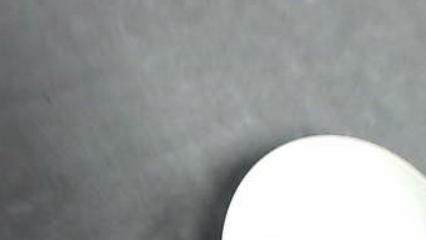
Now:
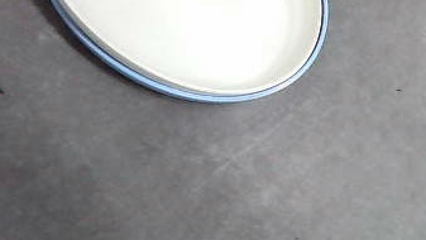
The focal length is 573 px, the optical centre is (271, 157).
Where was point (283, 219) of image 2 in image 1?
out of view
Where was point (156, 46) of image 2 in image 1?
out of view
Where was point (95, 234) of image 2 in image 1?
out of view
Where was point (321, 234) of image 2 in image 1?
out of view
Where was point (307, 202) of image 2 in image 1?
out of view
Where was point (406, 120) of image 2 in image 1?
out of view
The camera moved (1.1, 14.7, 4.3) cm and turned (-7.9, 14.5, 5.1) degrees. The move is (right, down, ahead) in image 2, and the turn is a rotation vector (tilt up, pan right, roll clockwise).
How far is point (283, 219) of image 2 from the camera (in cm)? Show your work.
Match in image 1: out of view, so can't triangulate
Depth: about 36.5 cm
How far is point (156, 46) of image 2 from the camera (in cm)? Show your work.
Match in image 1: out of view, so can't triangulate
Depth: about 36.4 cm
